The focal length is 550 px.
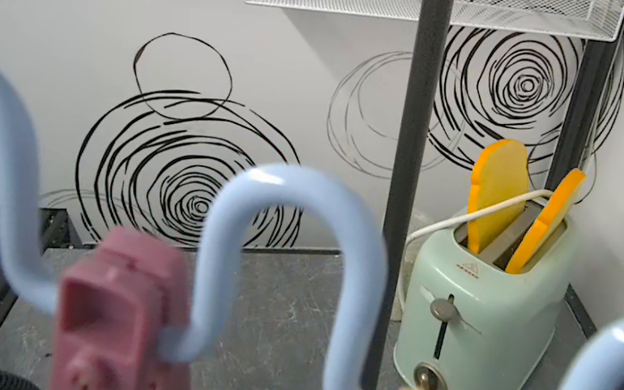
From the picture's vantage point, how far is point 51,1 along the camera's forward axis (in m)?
0.682

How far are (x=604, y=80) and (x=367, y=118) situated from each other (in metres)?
0.344

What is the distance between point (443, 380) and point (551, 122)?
16.38 inches

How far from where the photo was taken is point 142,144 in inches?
30.92

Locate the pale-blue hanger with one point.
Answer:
[285,185]

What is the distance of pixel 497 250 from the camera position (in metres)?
0.571

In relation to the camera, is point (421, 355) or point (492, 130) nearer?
point (421, 355)

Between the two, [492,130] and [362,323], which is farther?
[492,130]

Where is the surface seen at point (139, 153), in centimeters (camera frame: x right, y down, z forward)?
(-22.9, -5.8, 79.1)

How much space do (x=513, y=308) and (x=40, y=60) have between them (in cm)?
62.4

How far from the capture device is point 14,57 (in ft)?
2.363

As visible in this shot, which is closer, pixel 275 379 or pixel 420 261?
pixel 420 261

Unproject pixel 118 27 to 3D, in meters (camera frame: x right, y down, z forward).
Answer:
(-0.233, -0.197, 0.699)

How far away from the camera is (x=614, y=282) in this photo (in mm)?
719

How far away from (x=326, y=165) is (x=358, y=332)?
0.719m

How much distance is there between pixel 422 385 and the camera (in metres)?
0.583

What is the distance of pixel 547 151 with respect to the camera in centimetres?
80.1

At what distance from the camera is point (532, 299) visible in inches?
20.65
